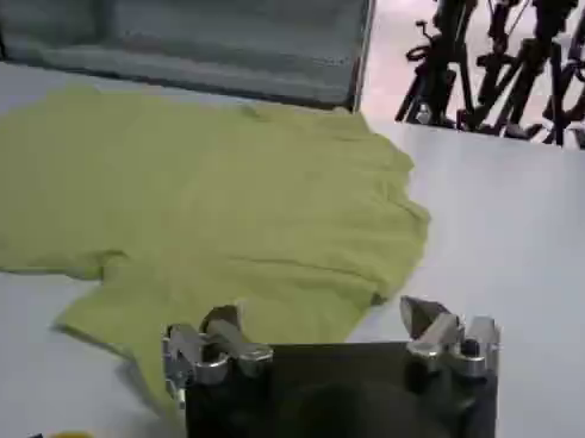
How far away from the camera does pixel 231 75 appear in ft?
3.70

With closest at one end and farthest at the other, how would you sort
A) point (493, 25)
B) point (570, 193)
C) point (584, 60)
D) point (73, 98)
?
point (570, 193)
point (73, 98)
point (493, 25)
point (584, 60)

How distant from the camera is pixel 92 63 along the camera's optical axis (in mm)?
1190

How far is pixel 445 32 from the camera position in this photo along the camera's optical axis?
1.08 meters

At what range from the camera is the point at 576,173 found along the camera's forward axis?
1.716ft

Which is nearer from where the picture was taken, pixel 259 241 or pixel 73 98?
pixel 259 241

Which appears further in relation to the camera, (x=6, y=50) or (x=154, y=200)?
(x=6, y=50)

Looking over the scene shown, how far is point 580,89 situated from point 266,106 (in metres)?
1.15

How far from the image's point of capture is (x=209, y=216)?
35.5cm

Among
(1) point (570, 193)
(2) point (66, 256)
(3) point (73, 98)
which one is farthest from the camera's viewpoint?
(3) point (73, 98)

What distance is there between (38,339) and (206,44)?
1404 millimetres

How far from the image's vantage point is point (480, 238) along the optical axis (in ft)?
1.18

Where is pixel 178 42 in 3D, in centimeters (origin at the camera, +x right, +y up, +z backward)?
(-40.6, 63.0, -144.2)

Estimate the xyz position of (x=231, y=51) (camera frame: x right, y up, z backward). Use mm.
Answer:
(-207, 574, -1380)

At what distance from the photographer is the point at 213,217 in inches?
13.94

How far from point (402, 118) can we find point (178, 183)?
112.5 cm

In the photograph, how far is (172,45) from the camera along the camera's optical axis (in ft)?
4.53

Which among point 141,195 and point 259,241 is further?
point 141,195

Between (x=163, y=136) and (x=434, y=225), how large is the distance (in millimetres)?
341

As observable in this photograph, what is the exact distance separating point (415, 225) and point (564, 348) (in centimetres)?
15.6

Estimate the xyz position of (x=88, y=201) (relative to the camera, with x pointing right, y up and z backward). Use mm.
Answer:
(-180, 15, -360)

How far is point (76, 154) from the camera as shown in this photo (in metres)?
0.44

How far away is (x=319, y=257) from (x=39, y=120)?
0.42 metres
